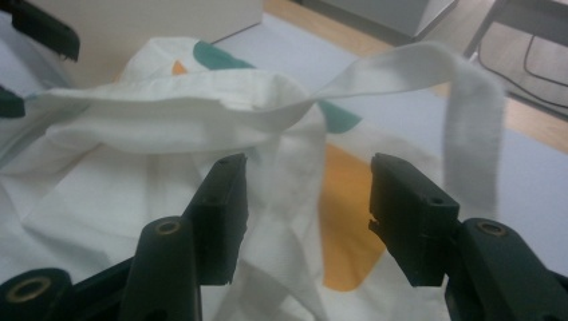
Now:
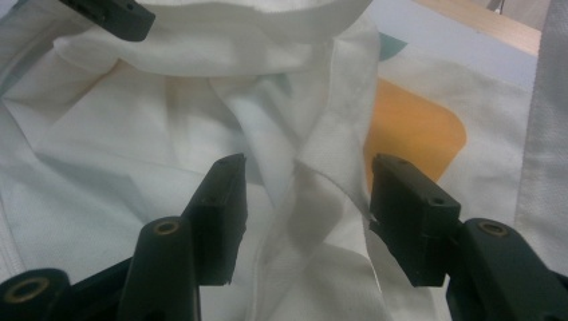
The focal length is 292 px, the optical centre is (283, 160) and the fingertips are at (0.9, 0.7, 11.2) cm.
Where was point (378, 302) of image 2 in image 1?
out of view
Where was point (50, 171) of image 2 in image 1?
[35, 243]
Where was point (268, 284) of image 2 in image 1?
out of view
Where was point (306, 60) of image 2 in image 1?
[270, 136]
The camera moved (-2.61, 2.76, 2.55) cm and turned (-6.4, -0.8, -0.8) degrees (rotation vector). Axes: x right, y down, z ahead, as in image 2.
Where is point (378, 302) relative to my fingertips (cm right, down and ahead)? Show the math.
In image 1: out of view, so can't triangulate
Estimated depth: about 13.2 cm
Right of the camera = (x - centre x) * depth / focal length = (378 - 283) * 13.2 / 292 = 4.3 cm
Down from the camera = (y - centre y) * depth / focal length = (302 - 160) * 13.2 / 292 = 6.4 cm
Offset = (right, down, depth) - fingertips = (4.3, 6.4, 13.2) - (0.9, 0.7, 11.2) = (3.4, 5.7, 2.0) cm
Between the fingers? no
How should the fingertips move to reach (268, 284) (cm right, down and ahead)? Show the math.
In image 1: out of view, so can't triangulate
Estimated depth: about 12.8 cm
Right of the camera = (x - centre x) * depth / focal length = (268 - 283) * 12.8 / 292 = -0.7 cm
Down from the camera = (y - centre y) * depth / focal length = (284 - 160) * 12.8 / 292 = 5.4 cm
Offset = (right, down, depth) - fingertips = (-0.7, 5.4, 12.8) - (0.9, 0.7, 11.2) = (-1.6, 4.7, 1.6) cm
Between the fingers? no
